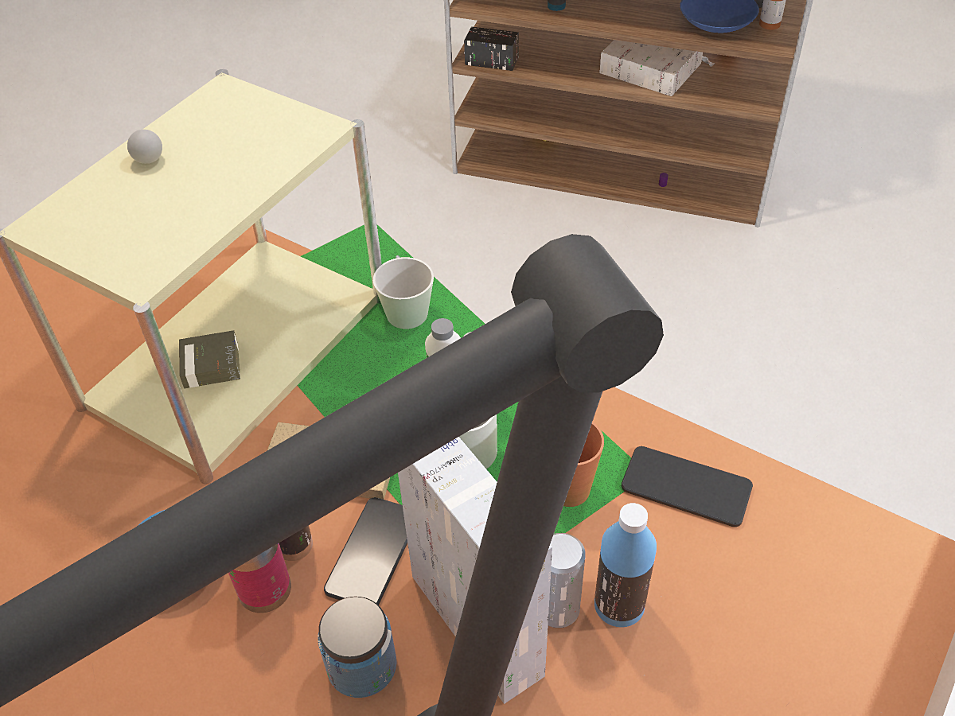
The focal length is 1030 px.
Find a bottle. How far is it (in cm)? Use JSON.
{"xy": [625, 568], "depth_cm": 112.8}
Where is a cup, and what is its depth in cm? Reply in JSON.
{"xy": [404, 285], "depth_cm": 158.5}
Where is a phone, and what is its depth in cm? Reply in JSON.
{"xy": [370, 553], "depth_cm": 129.4}
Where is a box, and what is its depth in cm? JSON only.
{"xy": [208, 359], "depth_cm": 147.1}
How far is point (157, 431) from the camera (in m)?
1.422
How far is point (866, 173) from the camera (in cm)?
278.4
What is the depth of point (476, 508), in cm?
100.8
